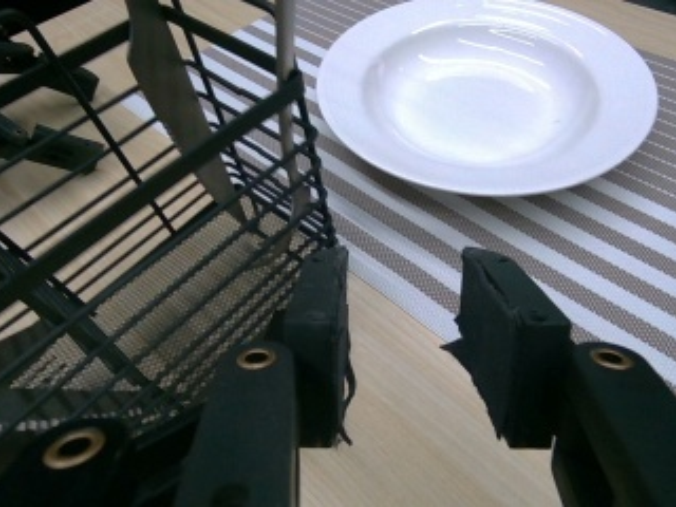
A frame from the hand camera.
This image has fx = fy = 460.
### Which has the larger distance to the camera, the flat blade at (172, 96) or the thin handle at (284, 85)?
The flat blade.

### What depth does the camera see the white plate at (486, 89) at?
12.8 in.

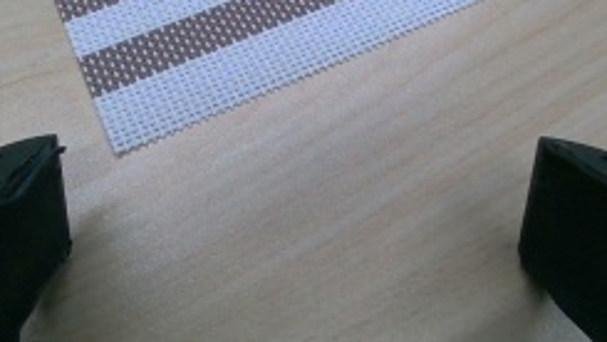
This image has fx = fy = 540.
### Which has the larger distance to the camera, the surface at (563, 214) or the surface at (305, 263)?
The surface at (305, 263).

### What depth does the camera see the surface at (536, 70) at?
5.0 in.

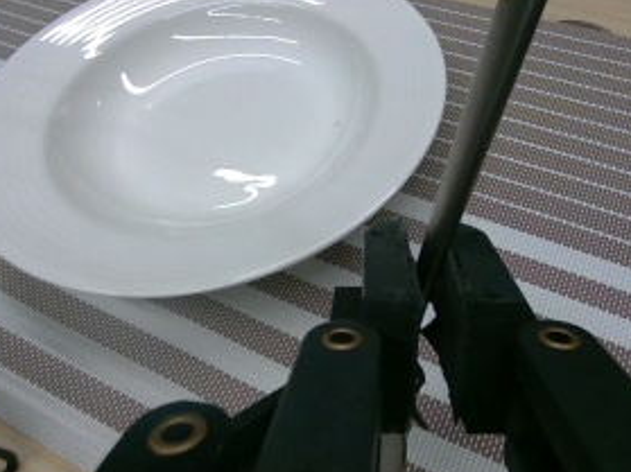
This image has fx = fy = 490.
### Which has the larger distance to the camera, the white plate at (204, 127) or the surface at (102, 385)?
The white plate at (204, 127).

### What depth does the camera see the surface at (231, 254) at?
7.1 in.

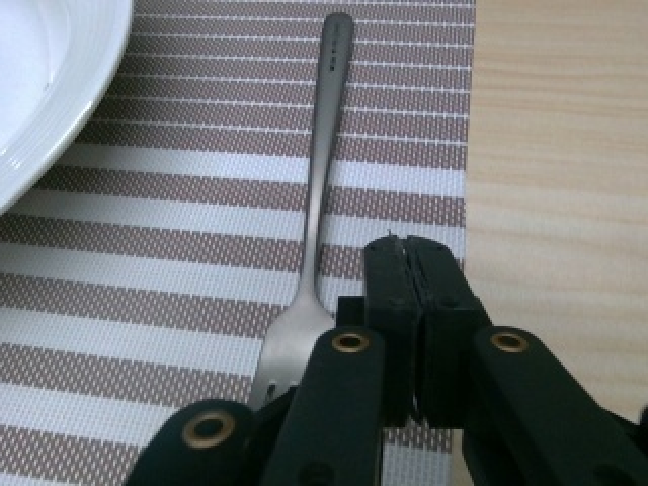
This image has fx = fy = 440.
### Which has the larger distance to the camera, the surface at (288, 320) or the mat at (406, 169)?
The mat at (406, 169).

### What depth does the camera see the steel fork at (318, 183) at?
6.1 in.

